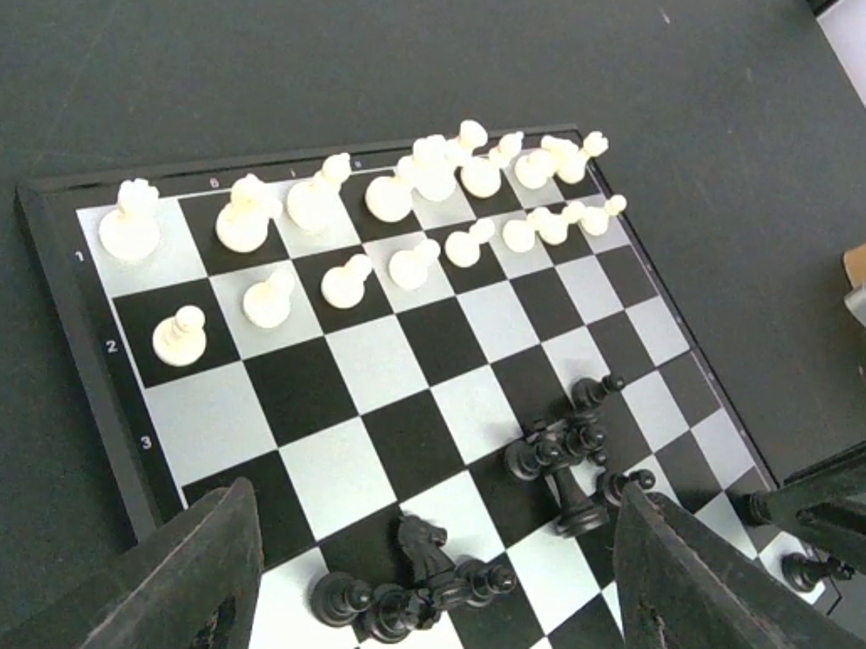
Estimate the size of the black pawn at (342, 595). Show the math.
Actual span ≈ 1.5 cm
Opposite edges: (328, 625), (352, 577)
Span in pixels = √((352 − 328)² + (625 − 577)²) = 54 px
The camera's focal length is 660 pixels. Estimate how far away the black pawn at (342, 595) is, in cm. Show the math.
Distance from the camera = focal length × actual span ÷ span in pixels = 660 × 1.5 ÷ 54 = 18.3 cm
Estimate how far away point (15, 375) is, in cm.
19.7
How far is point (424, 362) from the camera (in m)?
0.252
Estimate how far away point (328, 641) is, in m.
0.194
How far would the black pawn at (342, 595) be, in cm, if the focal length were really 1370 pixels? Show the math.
Distance from the camera = focal length × actual span ÷ span in pixels = 1370 × 1.5 ÷ 54 = 38.1 cm
